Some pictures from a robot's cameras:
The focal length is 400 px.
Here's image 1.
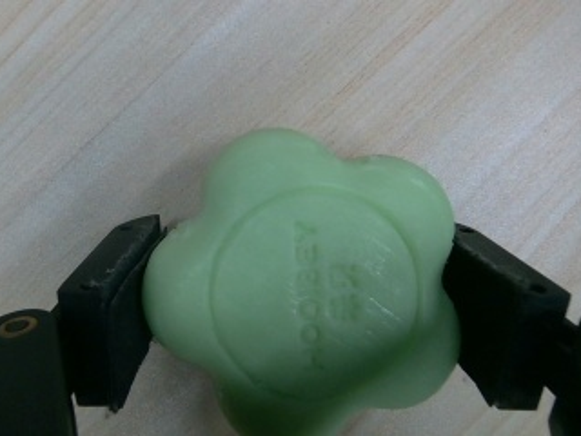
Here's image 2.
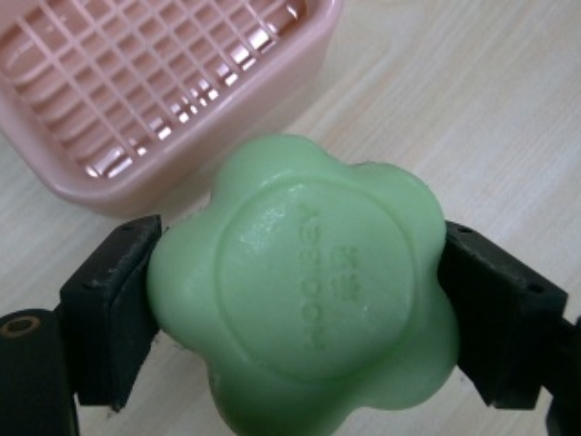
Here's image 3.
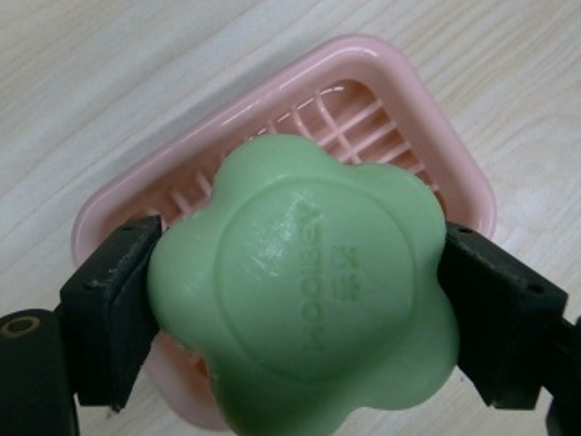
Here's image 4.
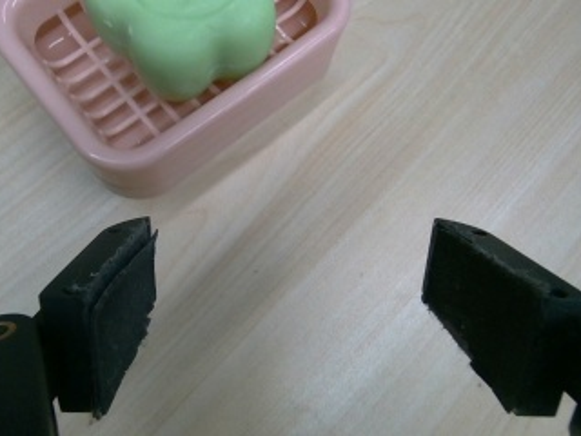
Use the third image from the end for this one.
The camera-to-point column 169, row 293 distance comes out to 7.1 cm.
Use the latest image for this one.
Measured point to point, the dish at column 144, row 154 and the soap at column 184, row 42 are 3.8 cm apart.
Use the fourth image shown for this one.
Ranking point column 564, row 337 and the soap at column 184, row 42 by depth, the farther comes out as the soap at column 184, row 42.
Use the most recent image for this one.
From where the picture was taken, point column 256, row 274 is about 16.3 cm away.
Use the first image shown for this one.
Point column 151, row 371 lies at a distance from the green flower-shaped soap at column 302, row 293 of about 6.1 cm.
